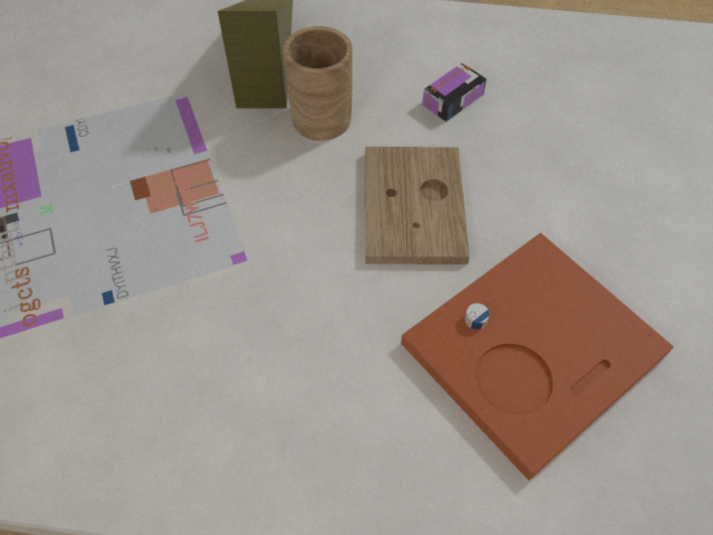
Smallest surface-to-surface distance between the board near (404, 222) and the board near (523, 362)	2 cm
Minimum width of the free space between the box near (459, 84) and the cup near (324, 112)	7 cm
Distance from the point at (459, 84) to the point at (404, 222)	16 cm
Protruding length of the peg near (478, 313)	1 cm
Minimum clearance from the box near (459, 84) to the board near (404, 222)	4 cm
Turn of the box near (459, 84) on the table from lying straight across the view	43 deg
